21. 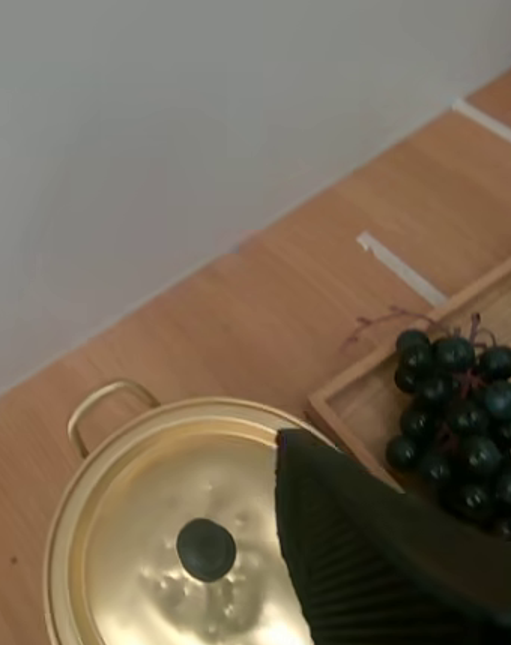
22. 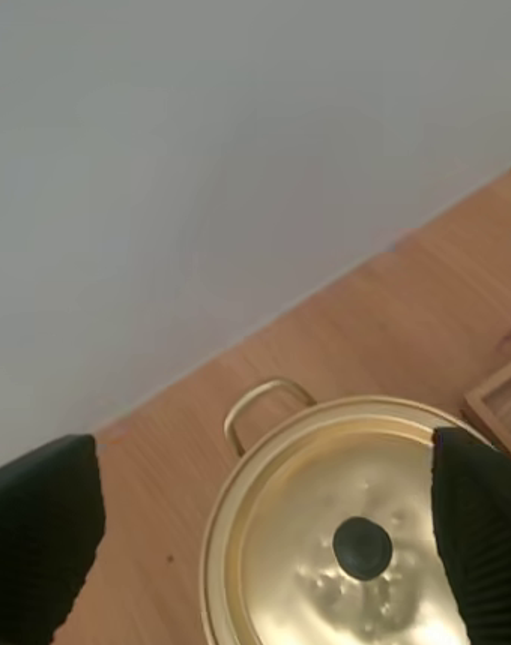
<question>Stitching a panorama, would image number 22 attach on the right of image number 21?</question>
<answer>no</answer>
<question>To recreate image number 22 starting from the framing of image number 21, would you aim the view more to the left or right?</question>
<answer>left</answer>
